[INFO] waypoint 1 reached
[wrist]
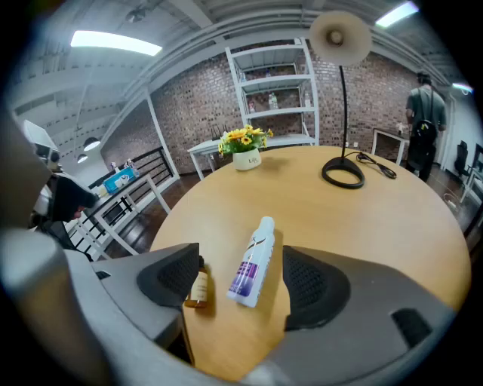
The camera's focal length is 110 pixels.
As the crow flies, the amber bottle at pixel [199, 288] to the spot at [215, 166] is 2.7 meters.
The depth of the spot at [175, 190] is 2.4 meters.
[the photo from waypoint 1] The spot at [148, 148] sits 2.7 meters from the camera.
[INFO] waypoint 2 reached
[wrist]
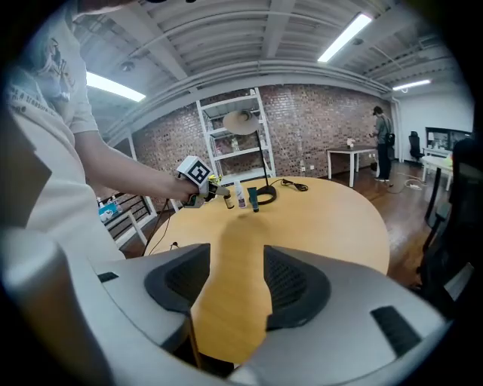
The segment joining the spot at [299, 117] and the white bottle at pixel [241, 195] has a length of 2.7 meters.
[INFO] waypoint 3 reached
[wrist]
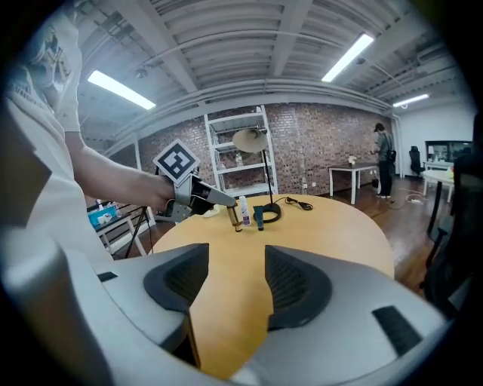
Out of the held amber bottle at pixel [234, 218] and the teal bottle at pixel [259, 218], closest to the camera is the held amber bottle.
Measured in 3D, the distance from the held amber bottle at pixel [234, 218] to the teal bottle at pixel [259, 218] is 0.2 meters.
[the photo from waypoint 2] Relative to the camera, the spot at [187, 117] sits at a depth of 2.2 meters.
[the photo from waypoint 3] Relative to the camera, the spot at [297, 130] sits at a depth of 2.3 meters.
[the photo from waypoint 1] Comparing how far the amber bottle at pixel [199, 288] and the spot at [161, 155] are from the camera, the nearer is the amber bottle at pixel [199, 288].
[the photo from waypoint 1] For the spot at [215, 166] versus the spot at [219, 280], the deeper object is the spot at [215, 166].
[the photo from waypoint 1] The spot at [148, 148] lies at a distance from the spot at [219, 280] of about 3.9 meters.
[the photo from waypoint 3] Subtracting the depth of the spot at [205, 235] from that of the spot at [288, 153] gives 1.9 meters.
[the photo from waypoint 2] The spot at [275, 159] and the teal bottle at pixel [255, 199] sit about 2.2 meters from each other.
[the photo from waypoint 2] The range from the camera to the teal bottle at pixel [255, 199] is 0.5 meters.
